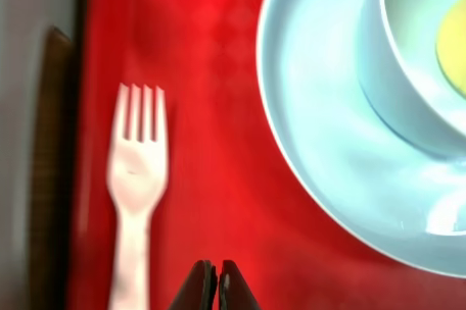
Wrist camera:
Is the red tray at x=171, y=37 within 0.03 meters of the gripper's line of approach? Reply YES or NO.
NO.
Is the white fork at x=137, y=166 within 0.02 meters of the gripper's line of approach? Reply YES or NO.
NO.
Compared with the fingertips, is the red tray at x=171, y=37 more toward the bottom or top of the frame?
Top.
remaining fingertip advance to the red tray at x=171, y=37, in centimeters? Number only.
10.6
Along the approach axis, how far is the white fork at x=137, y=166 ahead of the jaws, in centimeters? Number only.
6.6
